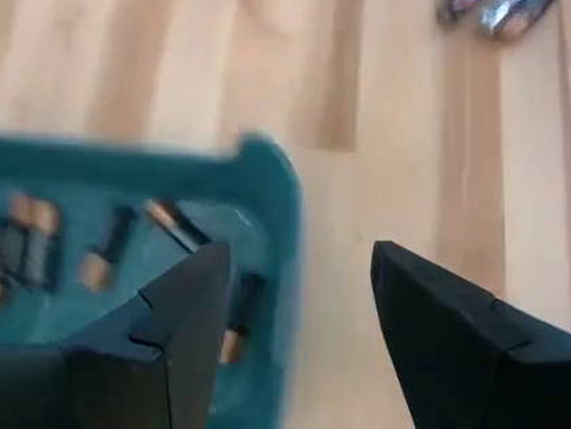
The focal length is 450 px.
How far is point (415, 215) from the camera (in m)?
0.260
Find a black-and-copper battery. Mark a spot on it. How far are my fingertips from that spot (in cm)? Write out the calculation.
Where the fingertips would meet: at (305, 265), depth: about 11.0 cm
Black-and-copper battery: at (247, 298), depth: about 23.5 cm
Forward = object depth - fingertip depth = 23.5 - 11.0 = 12.5 cm
Right of the fingertips: about -1.9 cm
Down from the fingertips: about 4.0 cm
Distance = sqrt(forward^2 + right^2 + down^2) = sqrt(12.5^2 + (-1.9)^2 + 4.0^2) = 13.3 cm
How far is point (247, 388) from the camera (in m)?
0.229
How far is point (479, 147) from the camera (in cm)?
27.1
